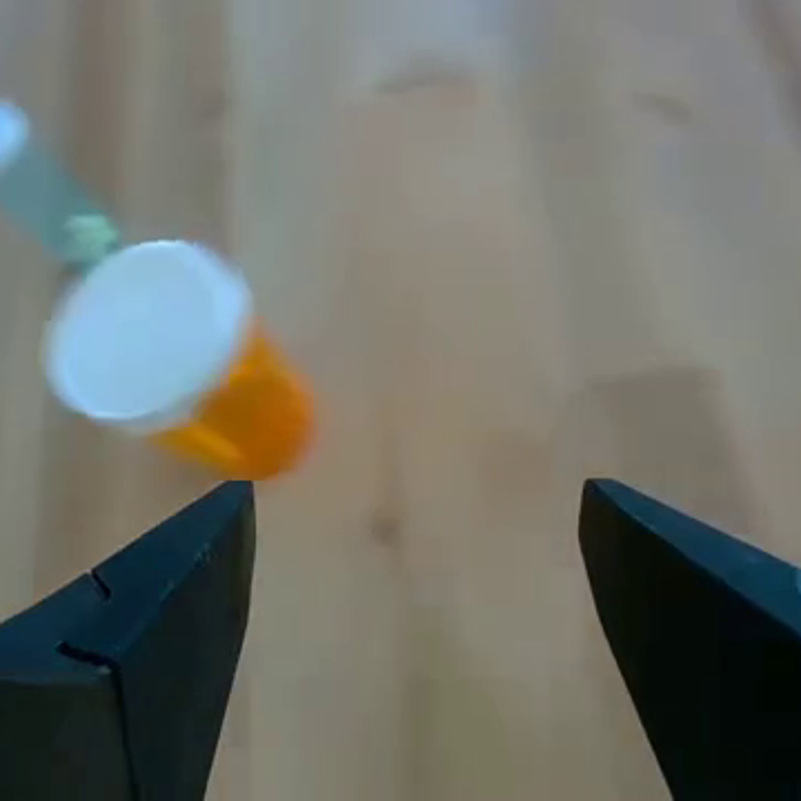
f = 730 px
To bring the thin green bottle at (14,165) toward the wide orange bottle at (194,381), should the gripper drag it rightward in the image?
yes
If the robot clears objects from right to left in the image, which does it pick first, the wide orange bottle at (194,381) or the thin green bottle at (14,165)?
the wide orange bottle
